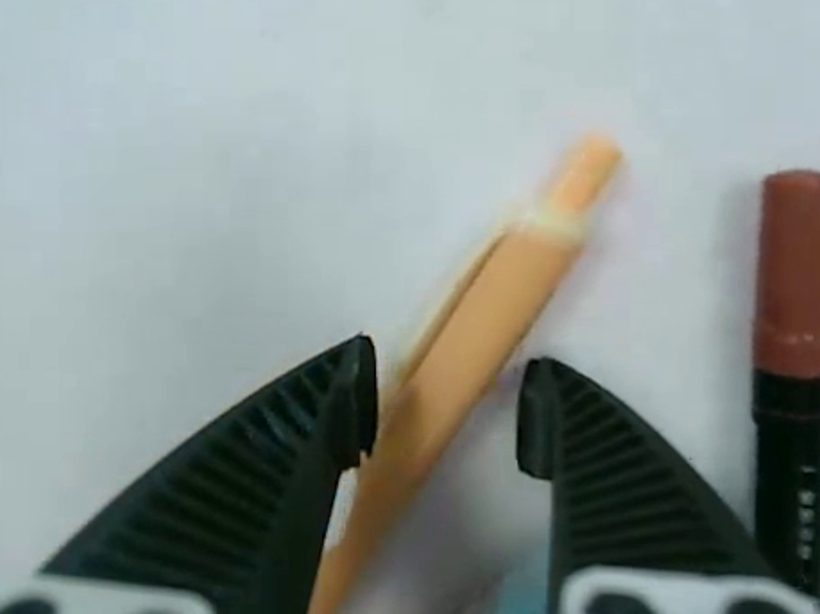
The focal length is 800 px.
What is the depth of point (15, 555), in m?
0.187
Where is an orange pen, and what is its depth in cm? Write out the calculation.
Position in the image: (502, 287)
Edge pixels: (404, 362), (472, 409)
Span in pixels = √((472 − 404)² + (409 − 362)²) = 83 px
Physical span ≈ 1.6 cm
Distance from the camera = focal length × physical span / span in pixels = 800 × 1.6 / 83 = 15.4 cm
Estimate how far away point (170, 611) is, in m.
0.074
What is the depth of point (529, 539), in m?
0.153
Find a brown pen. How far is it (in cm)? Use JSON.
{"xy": [797, 321], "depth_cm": 12.6}
